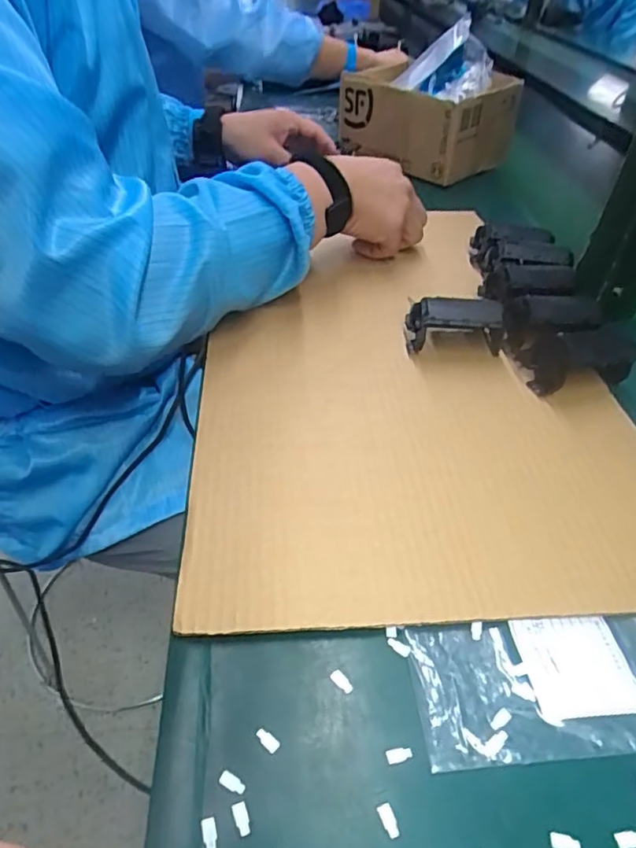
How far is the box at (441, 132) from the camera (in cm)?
79.6
